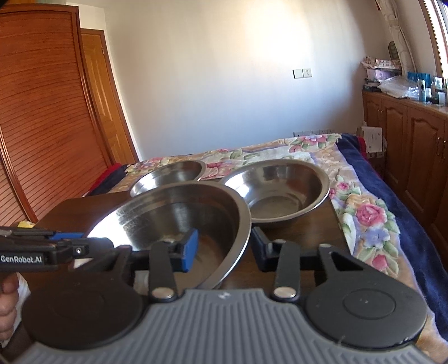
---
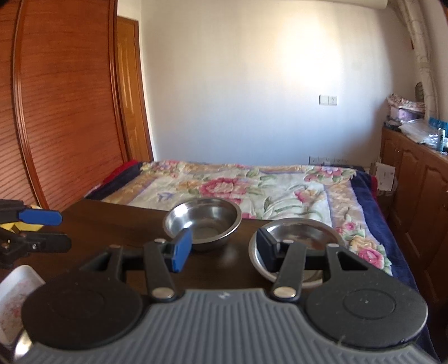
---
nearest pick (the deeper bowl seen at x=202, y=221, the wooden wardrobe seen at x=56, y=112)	the deeper bowl
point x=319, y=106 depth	166.9 cm
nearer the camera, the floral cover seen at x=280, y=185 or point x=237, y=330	point x=237, y=330
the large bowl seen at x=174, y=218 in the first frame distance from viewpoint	19.9 cm
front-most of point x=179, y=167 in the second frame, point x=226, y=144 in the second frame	point x=179, y=167 in the second frame
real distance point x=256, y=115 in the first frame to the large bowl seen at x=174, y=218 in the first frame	184.1 cm
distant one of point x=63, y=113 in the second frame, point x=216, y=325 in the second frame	point x=63, y=113 in the second frame
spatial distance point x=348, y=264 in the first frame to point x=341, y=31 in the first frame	212.9 cm
